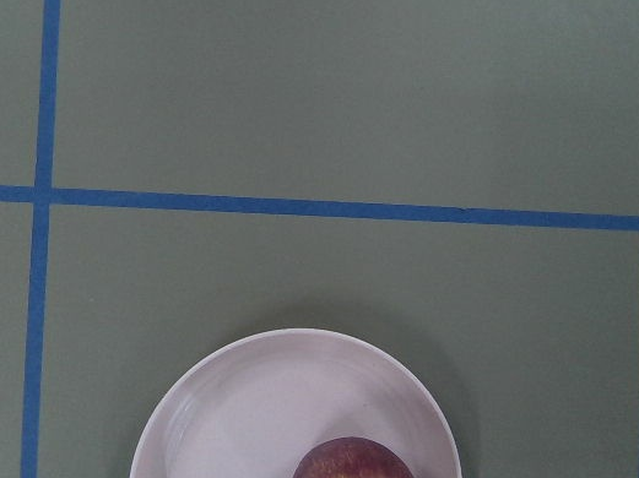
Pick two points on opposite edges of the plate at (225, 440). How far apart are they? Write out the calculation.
Actual size ≈ 18.4 cm
Opposite edges: (142, 433), (450, 433)
Size in the image = 450 - 142 = 308 px
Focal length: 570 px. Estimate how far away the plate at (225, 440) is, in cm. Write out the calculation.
Distance from the camera = focal length · actual size / size in the image = 570 · 18.4 / 308 = 34.1 cm
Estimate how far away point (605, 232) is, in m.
0.381
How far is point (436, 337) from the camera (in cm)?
37.3
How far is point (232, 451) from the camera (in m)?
0.358
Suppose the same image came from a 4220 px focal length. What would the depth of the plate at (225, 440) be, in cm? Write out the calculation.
Distance from the camera = focal length · actual size / size in the image = 4220 · 18.4 / 308 = 252.1 cm
